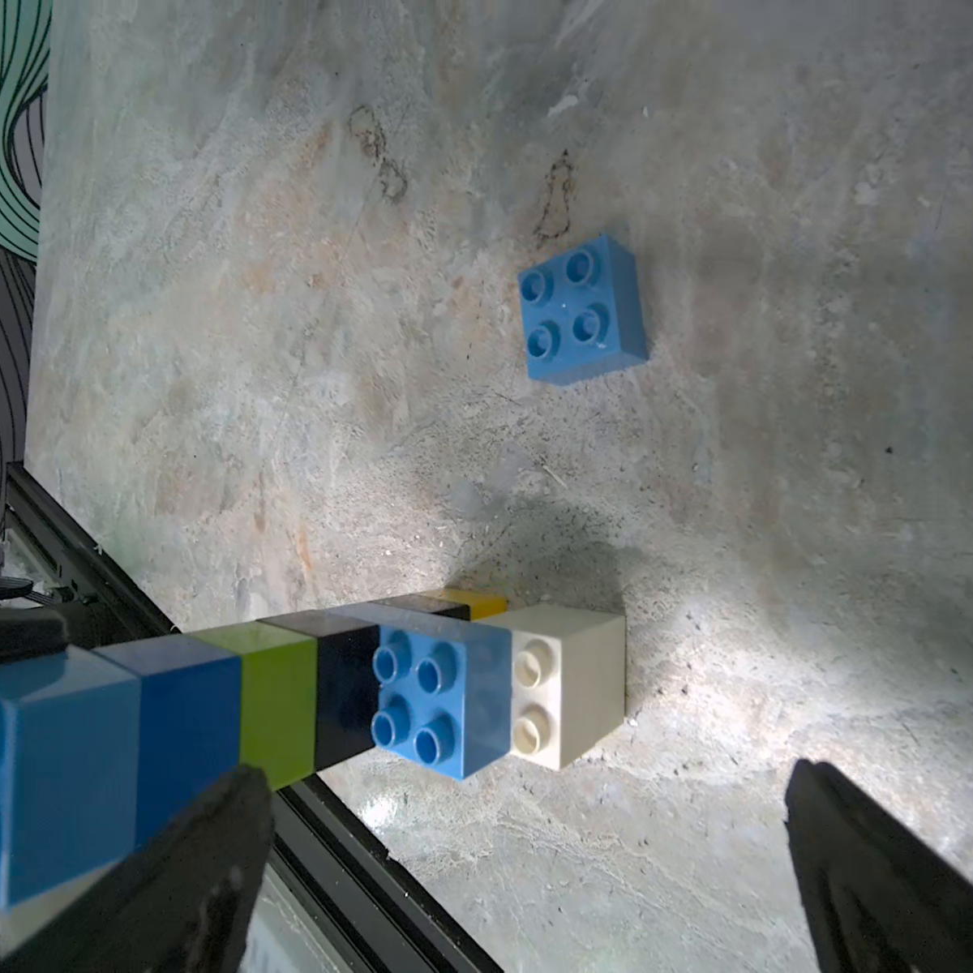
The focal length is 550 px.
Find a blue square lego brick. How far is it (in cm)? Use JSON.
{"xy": [582, 322], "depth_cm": 15.3}
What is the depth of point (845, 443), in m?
0.135
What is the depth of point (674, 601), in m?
0.160
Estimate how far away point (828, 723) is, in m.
0.139
